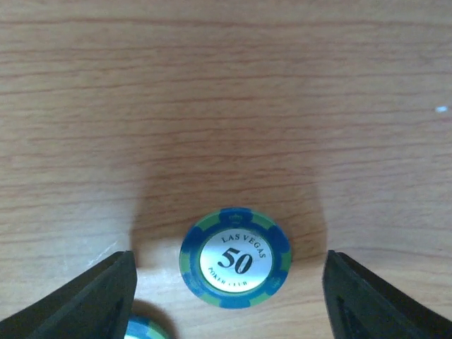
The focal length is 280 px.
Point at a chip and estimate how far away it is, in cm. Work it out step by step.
Pixel: (236, 256)
Opposite edges: (187, 234), (283, 282)
Span in the image = sqrt((283 - 187)**2 + (282 - 234)**2) = 107 px
Real span ~ 3.9 cm
Distance from the camera = focal length * real span / span in the image = 280 * 3.9 / 107 = 10.2 cm
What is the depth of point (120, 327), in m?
0.08
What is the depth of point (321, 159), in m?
0.09
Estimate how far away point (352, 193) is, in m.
0.10
